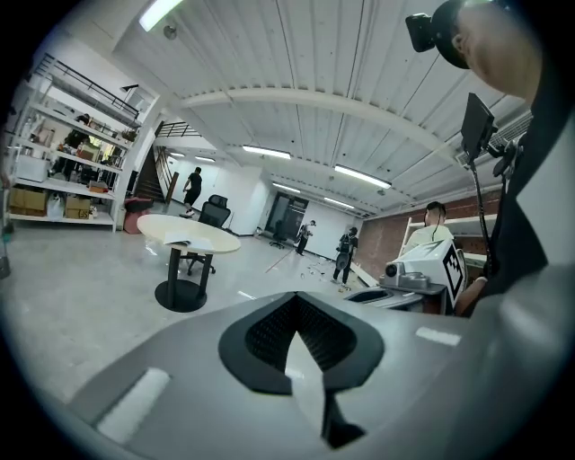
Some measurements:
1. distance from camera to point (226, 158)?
5.02 m
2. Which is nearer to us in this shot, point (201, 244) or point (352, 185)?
Point (201, 244)
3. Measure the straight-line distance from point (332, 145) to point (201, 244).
2.85 m
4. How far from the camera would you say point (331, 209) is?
5.40 m
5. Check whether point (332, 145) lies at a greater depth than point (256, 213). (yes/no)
No
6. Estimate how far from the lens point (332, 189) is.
4.97 m
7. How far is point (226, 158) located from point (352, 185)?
4.96 m
